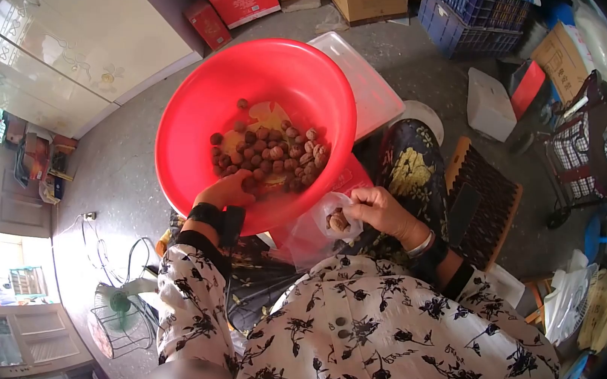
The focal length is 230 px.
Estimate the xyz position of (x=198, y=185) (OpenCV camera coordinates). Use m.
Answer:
(-0.265, -0.008, 0.544)

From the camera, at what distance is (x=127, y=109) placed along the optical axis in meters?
1.271

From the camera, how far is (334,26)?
3.390 feet

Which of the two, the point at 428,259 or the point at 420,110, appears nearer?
the point at 428,259

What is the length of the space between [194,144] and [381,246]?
20.75 inches

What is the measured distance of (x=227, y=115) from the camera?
0.627 metres

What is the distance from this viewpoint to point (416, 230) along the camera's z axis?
35.2cm

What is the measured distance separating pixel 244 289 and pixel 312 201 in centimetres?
24.1

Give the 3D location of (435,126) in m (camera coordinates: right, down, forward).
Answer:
(0.489, -0.229, 0.735)

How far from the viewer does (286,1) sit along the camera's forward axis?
106.6cm

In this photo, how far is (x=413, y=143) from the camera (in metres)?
0.414

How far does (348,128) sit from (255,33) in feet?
3.743

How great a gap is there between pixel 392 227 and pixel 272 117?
1.465 feet

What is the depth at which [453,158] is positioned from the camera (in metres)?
0.538

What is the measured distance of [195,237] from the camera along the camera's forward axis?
0.350 meters

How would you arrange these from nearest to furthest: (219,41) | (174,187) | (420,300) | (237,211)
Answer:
(420,300), (237,211), (174,187), (219,41)

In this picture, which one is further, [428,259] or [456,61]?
[456,61]

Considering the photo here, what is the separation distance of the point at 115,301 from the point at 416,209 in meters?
1.140

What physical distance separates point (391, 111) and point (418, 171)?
244 mm

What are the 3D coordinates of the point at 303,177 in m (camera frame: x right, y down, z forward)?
(0.001, -0.028, 0.532)

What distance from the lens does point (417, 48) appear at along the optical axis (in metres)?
0.941

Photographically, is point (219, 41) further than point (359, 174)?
Yes

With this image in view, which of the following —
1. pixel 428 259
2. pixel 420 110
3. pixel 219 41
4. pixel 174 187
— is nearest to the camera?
pixel 428 259
